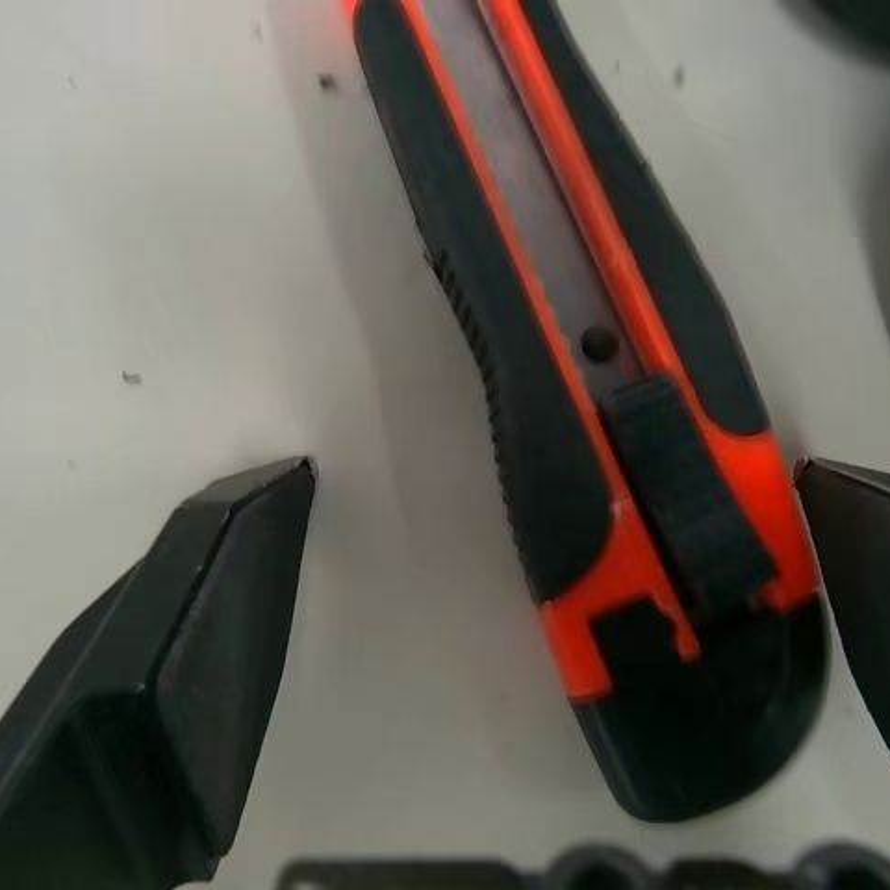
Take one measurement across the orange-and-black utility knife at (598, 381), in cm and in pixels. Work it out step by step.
Real span ≈ 3.4 cm
Edge pixels: (492, 417), (735, 336)
Span in pixels = √((735 - 492)² + (417 - 336)²) = 256 px
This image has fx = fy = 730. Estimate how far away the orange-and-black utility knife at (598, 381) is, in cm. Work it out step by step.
Distance = focal length · real span / span in pixels = 730 · 3.4 / 256 = 9.7 cm
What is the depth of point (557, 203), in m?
0.099
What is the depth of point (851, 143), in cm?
11.9
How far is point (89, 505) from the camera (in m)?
0.097
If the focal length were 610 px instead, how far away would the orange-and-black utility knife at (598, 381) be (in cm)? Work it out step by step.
Distance = focal length · real span / span in pixels = 610 · 3.4 / 256 = 8.1 cm
